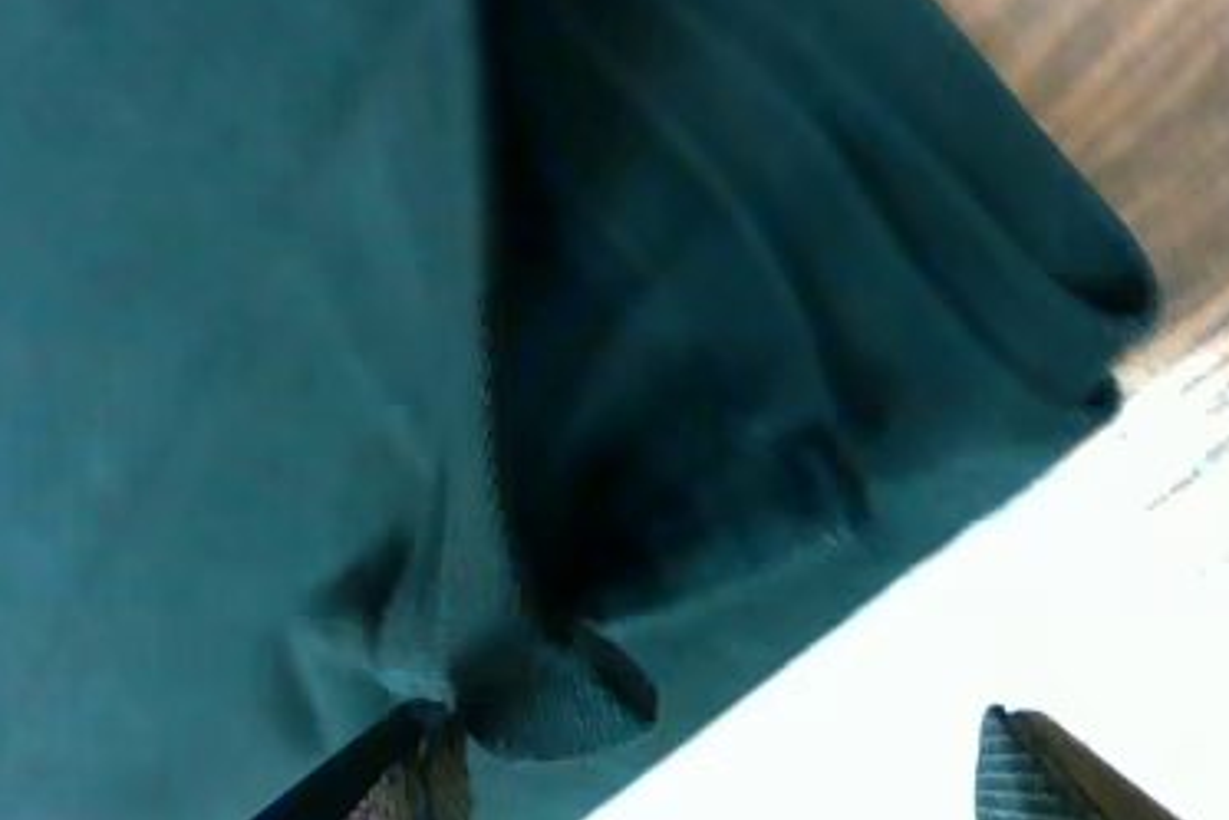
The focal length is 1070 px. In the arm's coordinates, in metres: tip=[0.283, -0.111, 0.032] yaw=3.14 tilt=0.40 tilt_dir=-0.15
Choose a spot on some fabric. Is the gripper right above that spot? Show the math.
Fabric: pixel (406, 271)
Going straight down, the gripper lands at: (855, 531)
Error right in the image ~ -0.064 m
Error up in the image ~ 0.025 m
Image right, in the arm's axes = (cos(yaw), sin(yaw)) = (cos(3.14), sin(3.14)) = (-1.000, 0.002)
Image up, in the arm's axes = (-sin(yaw), cos(yaw)) = (-0.002, -1.000)
Move = error right * image right + error up * image up = -0.064 * (-1.000, 0.002) + 0.025 * (-0.002, -1.000) = (0.064, -0.025) m
Goal = tip + move = (0.283, -0.111) + (0.064, -0.025) = (0.347, -0.136) m
Distance to move = sqrt(0.064**2 + (-0.025)**2) = 0.069 m
Lined up (within 0.02 m)? 0.069 >= 0.02, so no
